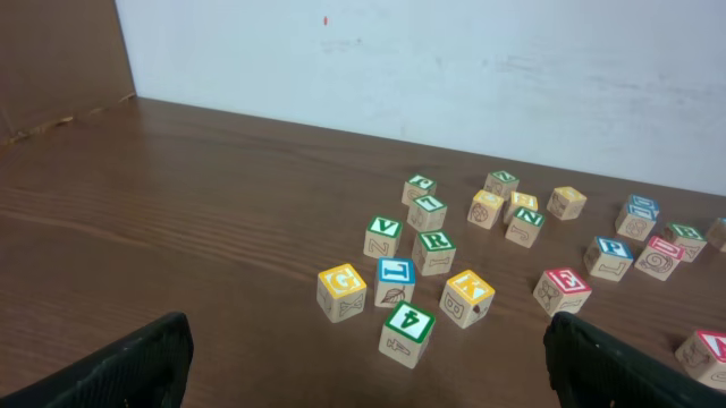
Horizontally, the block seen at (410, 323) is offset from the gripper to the right.
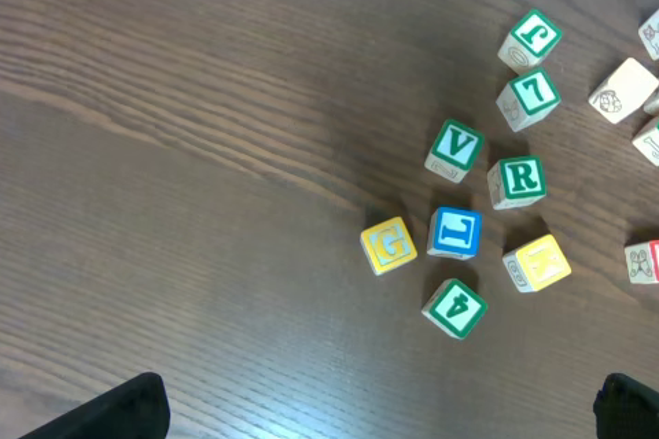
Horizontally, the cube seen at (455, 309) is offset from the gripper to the right.
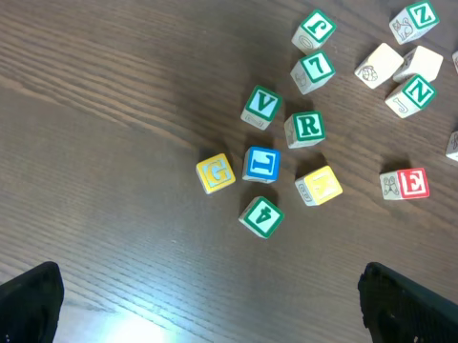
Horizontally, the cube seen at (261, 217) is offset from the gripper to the right.
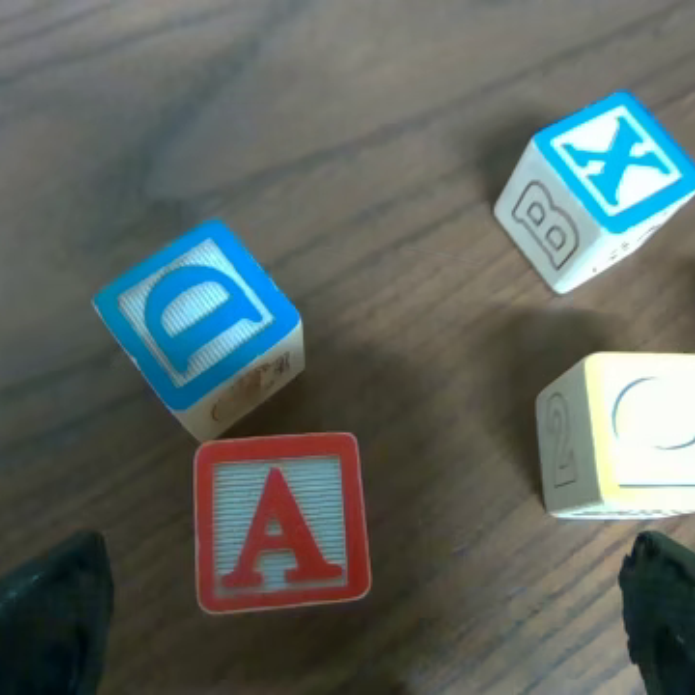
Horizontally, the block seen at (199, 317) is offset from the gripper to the left.
